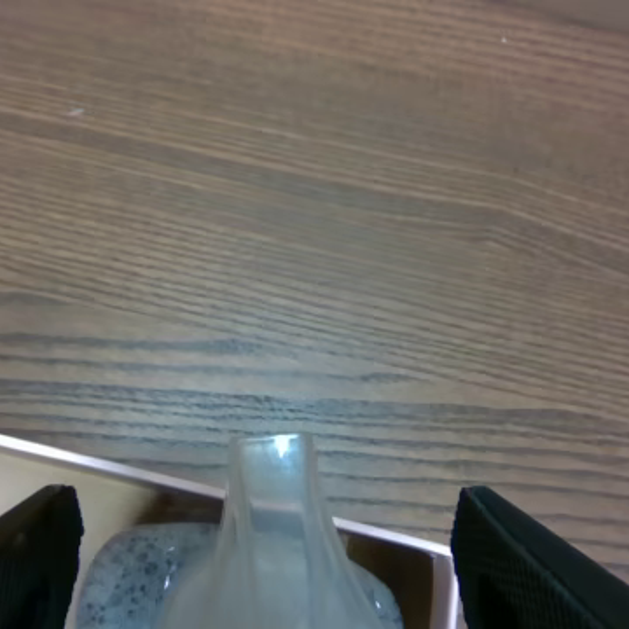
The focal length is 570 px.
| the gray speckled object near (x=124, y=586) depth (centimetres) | 13.5 |
